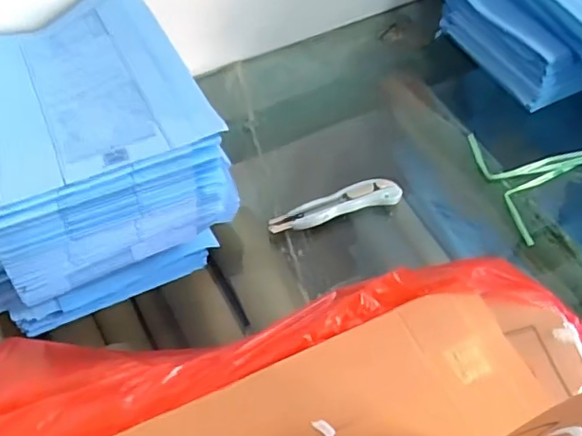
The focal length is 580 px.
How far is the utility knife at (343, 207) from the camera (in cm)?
69.9
